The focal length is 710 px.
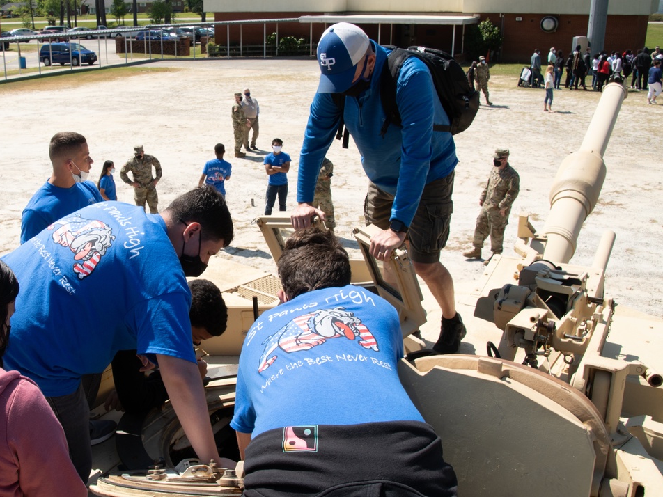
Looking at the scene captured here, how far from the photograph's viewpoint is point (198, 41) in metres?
44.6

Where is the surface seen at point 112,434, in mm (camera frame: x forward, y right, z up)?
(3388, -1054, -896)

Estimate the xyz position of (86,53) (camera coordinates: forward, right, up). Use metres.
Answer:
(32.49, -11.29, 9.01)

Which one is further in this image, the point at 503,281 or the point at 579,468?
the point at 503,281

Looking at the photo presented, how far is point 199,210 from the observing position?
2840 mm

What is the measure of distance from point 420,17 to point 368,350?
3252 centimetres

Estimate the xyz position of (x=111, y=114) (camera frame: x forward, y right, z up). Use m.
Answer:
(19.52, -6.11, 3.72)

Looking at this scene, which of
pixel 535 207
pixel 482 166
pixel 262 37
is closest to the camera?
pixel 535 207

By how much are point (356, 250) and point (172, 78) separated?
21.2 metres

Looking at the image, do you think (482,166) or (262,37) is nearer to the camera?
(482,166)

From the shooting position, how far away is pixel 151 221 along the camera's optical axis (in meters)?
2.73

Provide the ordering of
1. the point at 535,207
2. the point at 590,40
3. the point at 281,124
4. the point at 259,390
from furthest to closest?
1. the point at 590,40
2. the point at 281,124
3. the point at 535,207
4. the point at 259,390

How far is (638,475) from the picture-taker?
2.63m

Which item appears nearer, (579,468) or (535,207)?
(579,468)

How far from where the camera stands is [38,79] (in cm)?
2738

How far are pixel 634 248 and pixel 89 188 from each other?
7.08 m

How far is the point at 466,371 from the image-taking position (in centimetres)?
244

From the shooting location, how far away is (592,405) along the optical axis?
2.45 metres

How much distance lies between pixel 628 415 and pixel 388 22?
102ft

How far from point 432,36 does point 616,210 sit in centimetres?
2775

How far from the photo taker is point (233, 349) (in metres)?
4.37

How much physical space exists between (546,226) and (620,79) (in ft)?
7.45

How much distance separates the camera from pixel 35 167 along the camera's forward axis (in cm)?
1339
